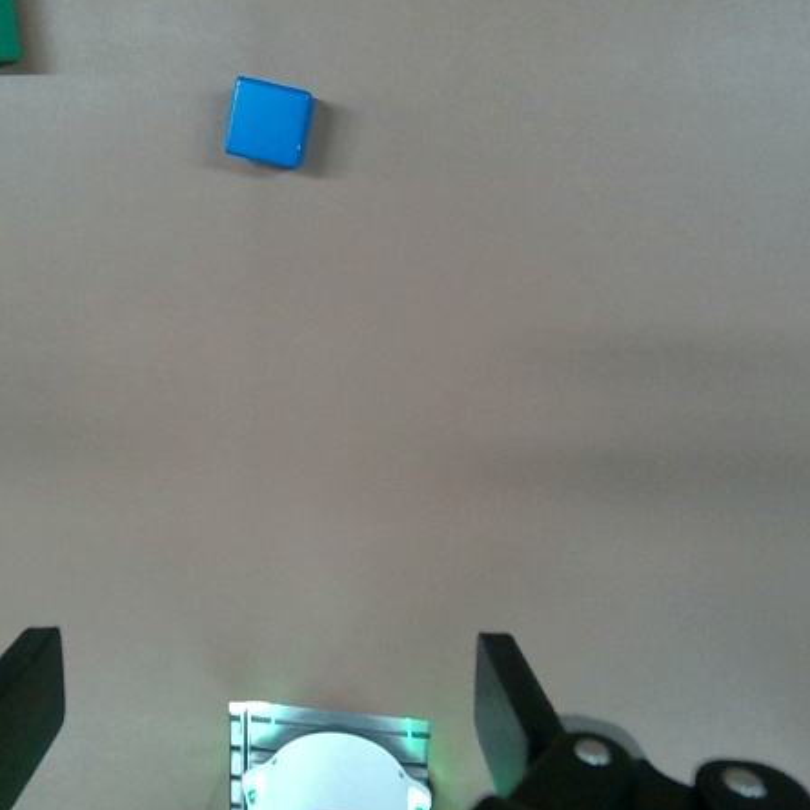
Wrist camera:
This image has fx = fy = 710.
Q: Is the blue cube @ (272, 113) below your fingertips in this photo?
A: no
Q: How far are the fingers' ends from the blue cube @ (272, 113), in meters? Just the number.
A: 0.389
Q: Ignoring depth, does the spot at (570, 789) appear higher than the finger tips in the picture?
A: no
